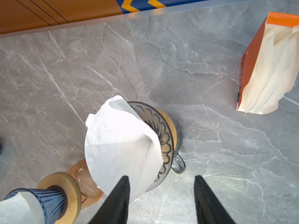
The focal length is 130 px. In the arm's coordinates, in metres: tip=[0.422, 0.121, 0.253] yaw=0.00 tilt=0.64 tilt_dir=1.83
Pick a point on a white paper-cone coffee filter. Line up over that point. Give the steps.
White paper-cone coffee filter: at (122, 147)
Spot straight below the gripper: (173, 159)
Gap right in the picture ≈ -0.057 m
Gap up in the picture ≈ 0.014 m
Picture right, in the arm's axes = (cos(yaw), sin(yaw)) = (cos(0.00), sin(0.00)) = (1.000, 0.000)
Picture up, in the arm's axes = (-sin(yaw), cos(yaw)) = (0.000, 1.000)
Move = gap right · picture right + gap up · picture up = -0.057 · (1.000, 0.000) + 0.014 · (0.000, 1.000) = (-0.057, 0.014) m
Target = tip + move = (0.422, 0.121) + (-0.057, 0.014) = (0.365, 0.135) m
Distance to move = √((-0.057)² + 0.014²) = 0.059 m
Already lined up (within 0.02 m)? 0.059 ≥ 0.02, so no
